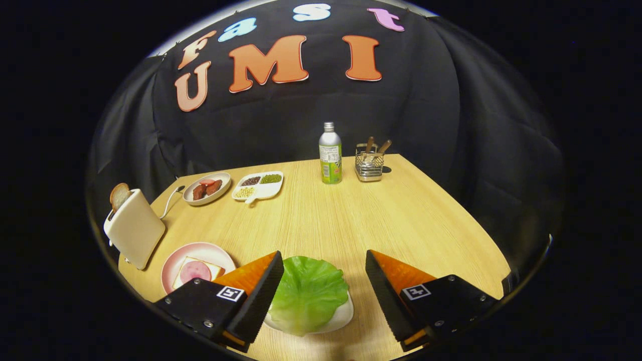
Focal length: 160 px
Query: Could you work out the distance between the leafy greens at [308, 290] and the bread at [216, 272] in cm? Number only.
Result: 16.1
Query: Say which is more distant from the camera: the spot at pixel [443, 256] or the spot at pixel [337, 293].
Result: spot at pixel [443, 256]
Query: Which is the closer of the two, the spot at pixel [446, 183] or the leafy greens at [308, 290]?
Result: leafy greens at [308, 290]
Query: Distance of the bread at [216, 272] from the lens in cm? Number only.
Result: 19.4
